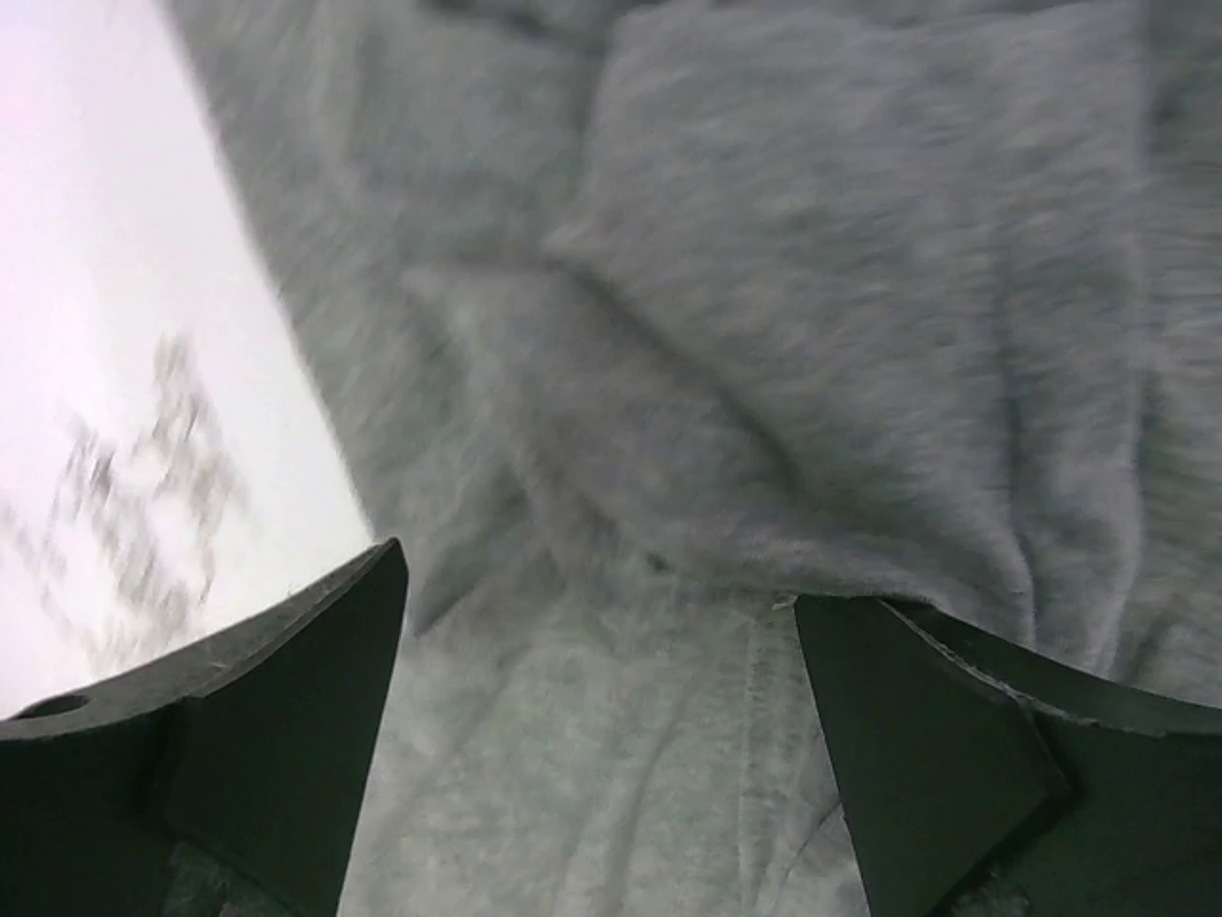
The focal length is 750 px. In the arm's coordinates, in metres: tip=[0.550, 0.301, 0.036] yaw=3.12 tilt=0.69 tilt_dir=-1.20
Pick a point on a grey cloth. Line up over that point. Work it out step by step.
Grey cloth: pixel (707, 310)
Going straight down, the gripper lands at: (609, 551)
Offset right in the image ≈ 0.020 m
Offset up in the image ≈ 0.049 m
Image right, in the arm's axes = (cos(yaw), sin(yaw)) = (cos(3.12), sin(3.12)) = (-1.000, 0.022)
Image up, in the arm's axes = (-sin(yaw), cos(yaw)) = (-0.022, -1.000)
Move = offset right × image right + offset up × image up = 0.020 × (-1.000, 0.022) + 0.049 × (-0.022, -1.000) = (-0.021, -0.049) m
New position = tip + move = (0.550, 0.301) + (-0.021, -0.049) = (0.529, 0.252) m
Length of the move = √((-0.021)² + (-0.049)²) = 0.053 m
Lined up to begin with (within 0.02 m)? 0.053 ≥ 0.02, so no
